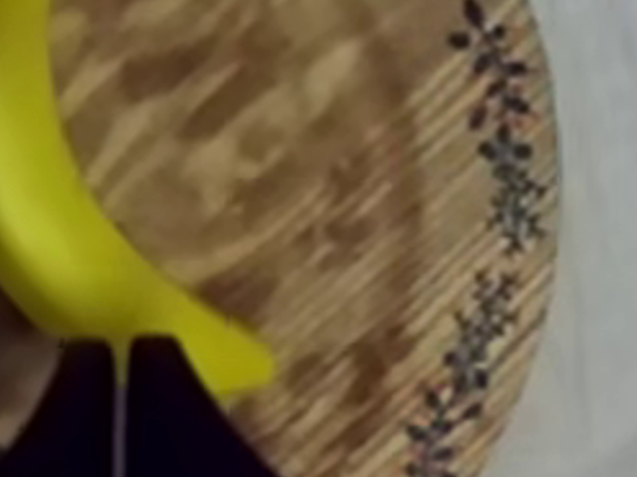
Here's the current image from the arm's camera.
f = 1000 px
Which one is farther, camera-wise: the banana @ (x=11, y=153) or pixel (x=248, y=1)?
Pixel (x=248, y=1)
Which one is farther, camera-wise: pixel (x=385, y=163) or pixel (x=42, y=248)?
Pixel (x=385, y=163)
Which one is farther, camera-wise: pixel (x=238, y=277) or pixel (x=63, y=246)?
Pixel (x=238, y=277)
How far is pixel (x=254, y=382) from where the picture was taken?
27.2 centimeters
the depth at pixel (x=413, y=16)?
29.3 centimeters
Tell me the distance between pixel (x=248, y=1) and the banana @ (x=11, y=153).
8.5 centimeters
Tell me the distance between pixel (x=385, y=163) and pixel (x=413, y=16).
4.5 centimeters
